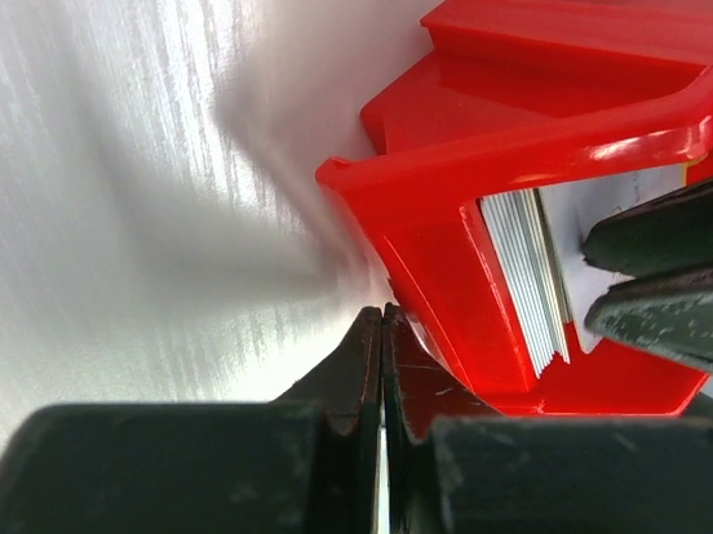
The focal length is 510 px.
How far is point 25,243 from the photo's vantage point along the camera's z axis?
98 mm

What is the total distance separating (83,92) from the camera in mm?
93

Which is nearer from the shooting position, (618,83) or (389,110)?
(618,83)

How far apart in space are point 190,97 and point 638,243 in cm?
11.1

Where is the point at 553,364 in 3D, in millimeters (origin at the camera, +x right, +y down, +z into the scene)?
(62, 31, 157)

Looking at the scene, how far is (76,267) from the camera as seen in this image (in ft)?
0.348

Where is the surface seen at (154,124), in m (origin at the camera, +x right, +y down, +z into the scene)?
(-0.041, -0.029, 0.102)

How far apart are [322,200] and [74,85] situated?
0.203 feet

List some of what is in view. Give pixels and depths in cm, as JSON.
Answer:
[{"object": "stacked credit cards", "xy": [528, 265], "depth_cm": 12.3}]

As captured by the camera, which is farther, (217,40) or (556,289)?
(556,289)

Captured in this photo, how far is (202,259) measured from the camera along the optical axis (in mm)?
122

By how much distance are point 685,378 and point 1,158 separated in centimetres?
18.2

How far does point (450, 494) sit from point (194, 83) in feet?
0.316

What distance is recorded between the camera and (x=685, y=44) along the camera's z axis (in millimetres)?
79

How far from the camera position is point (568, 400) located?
154 millimetres

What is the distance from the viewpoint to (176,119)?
0.104m

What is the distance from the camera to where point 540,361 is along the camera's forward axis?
0.493 feet

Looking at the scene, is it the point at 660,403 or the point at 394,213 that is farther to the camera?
the point at 660,403
